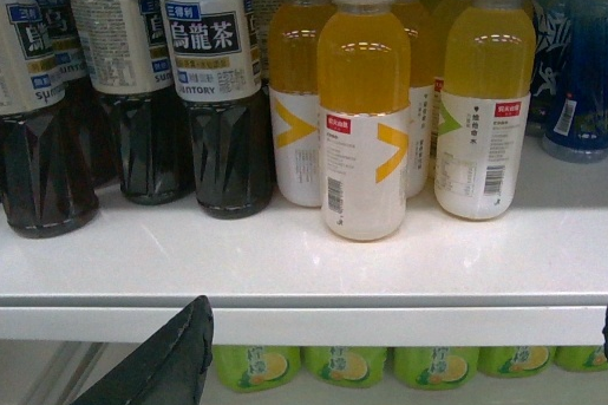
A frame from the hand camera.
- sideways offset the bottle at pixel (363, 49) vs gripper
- left 1.3 cm
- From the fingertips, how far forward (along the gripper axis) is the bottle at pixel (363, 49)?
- 22.7 cm
